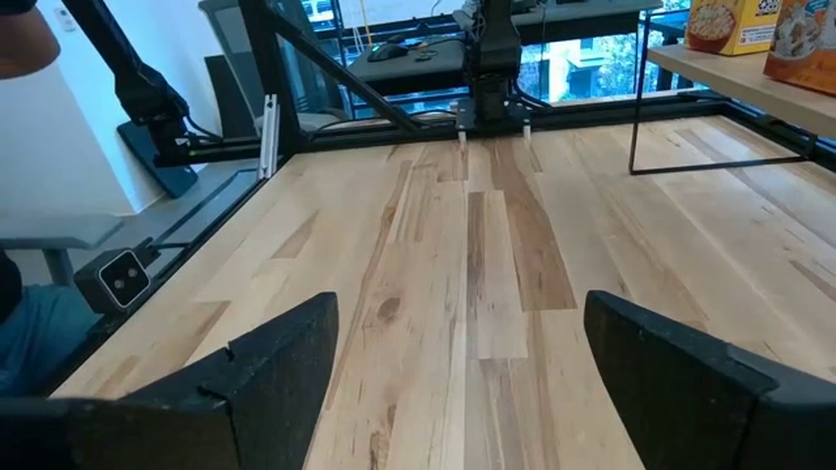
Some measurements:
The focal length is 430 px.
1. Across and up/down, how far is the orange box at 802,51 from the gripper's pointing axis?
right: 8.8 inches, up: 2.8 inches
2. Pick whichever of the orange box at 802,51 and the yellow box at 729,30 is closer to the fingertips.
the orange box
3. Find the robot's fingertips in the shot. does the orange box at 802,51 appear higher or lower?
higher
